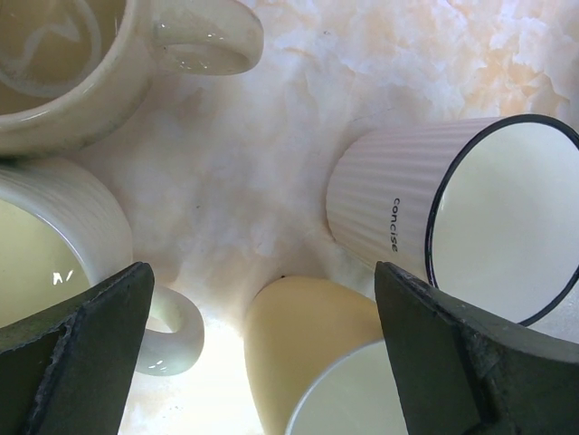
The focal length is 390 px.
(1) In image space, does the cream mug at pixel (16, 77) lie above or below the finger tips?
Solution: Above.
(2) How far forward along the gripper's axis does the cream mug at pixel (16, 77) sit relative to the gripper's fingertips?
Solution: 83 millimetres.
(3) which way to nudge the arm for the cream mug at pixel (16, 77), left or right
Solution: Left.
